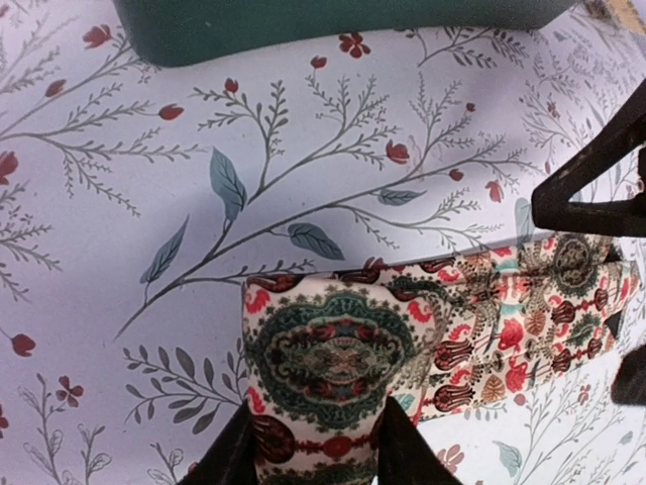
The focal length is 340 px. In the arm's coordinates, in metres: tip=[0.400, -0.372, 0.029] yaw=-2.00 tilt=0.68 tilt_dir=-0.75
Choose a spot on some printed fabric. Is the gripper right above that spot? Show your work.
Printed fabric: pixel (454, 333)
Going straight down, the gripper lands at: (321, 412)
Gap right in the picture: about 0.057 m
Gap up in the picture: about 0.020 m
Picture right, in the arm's axes = (cos(yaw), sin(yaw)) = (cos(-2.00), sin(-2.00)) = (-0.416, -0.909)
Picture up, in the arm's axes = (-sin(yaw), cos(yaw)) = (0.909, -0.416)
Move = gap right * picture right + gap up * picture up = 0.057 * (-0.416, -0.909) + 0.020 * (0.909, -0.416) = (-0.006, -0.060) m
Goal = tip + move = (0.400, -0.372) + (-0.006, -0.060) = (0.394, -0.432) m
Distance to move = sqrt((-0.006)^2 + (-0.060)^2) = 0.060 m
Lined up (within 0.02 m)? 0.060 >= 0.02, so no
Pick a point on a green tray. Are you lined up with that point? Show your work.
Green tray: pixel (174, 32)
Going straight down, the gripper lands at: (321, 412)
Gap right in the picture: about -0.055 m
Gap up in the picture: about 0.124 m
Picture right, in the arm's axes = (cos(yaw), sin(yaw)) = (cos(-2.00), sin(-2.00)) = (-0.416, -0.909)
Picture up, in the arm's axes = (-sin(yaw), cos(yaw)) = (0.909, -0.416)
Move = gap right * picture right + gap up * picture up = -0.055 * (-0.416, -0.909) + 0.124 * (0.909, -0.416) = (0.136, -0.002) m
Goal = tip + move = (0.400, -0.372) + (0.136, -0.002) = (0.536, -0.374) m
Distance to move = sqrt(0.136^2 + (-0.002)^2) = 0.136 m
Lined up (within 0.02 m)? 0.136 >= 0.02, so no
